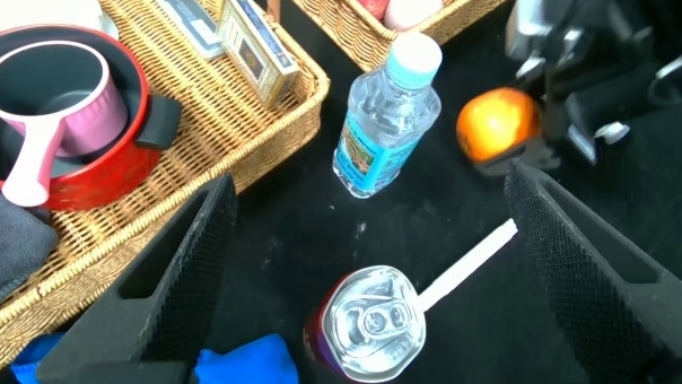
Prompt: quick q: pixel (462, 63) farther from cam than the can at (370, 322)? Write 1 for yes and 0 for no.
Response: 1

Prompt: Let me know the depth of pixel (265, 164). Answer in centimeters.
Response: Approximately 34.2 cm.

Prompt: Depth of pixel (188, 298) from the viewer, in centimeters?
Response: I'd estimate 8.3 cm.

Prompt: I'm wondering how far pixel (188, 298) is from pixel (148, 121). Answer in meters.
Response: About 0.242 m apart.

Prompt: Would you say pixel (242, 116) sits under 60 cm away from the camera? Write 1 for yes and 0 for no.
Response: 1

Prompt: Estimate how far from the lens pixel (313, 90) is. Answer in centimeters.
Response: It's about 33.9 cm away.

